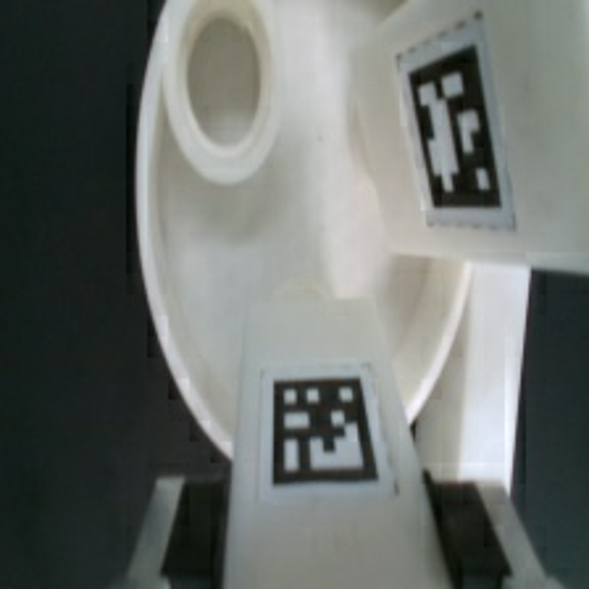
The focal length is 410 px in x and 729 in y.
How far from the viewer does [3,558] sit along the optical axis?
0.143 meters

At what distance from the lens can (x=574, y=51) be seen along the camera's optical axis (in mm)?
64

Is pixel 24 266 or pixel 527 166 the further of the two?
pixel 24 266

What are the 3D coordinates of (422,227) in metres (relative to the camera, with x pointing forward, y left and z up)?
(0.111, -0.033, 0.009)

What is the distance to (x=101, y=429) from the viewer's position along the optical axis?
0.145 metres

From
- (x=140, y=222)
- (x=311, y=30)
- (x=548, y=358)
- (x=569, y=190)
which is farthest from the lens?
(x=548, y=358)

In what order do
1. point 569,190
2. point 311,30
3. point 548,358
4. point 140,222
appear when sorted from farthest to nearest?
point 548,358 > point 311,30 > point 140,222 > point 569,190

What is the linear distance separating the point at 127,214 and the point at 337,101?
0.240 ft

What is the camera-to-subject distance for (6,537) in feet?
0.467

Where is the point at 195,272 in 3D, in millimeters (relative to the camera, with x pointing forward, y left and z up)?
(134, 33, 3)

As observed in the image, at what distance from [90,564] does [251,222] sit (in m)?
0.090

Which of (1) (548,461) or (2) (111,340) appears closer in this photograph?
(2) (111,340)

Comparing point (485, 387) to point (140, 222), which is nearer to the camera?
point (140, 222)

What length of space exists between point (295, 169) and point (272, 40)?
28mm

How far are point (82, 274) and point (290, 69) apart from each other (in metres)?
0.078

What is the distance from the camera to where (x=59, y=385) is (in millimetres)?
140

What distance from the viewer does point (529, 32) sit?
0.224ft

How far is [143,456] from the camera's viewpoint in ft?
0.487

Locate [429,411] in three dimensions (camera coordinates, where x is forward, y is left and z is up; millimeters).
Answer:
(156, -49, -26)

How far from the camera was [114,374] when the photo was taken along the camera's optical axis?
0.143 metres

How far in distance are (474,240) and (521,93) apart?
2.6 cm

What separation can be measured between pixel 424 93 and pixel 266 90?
0.047 m

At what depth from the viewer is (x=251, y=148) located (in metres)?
0.117
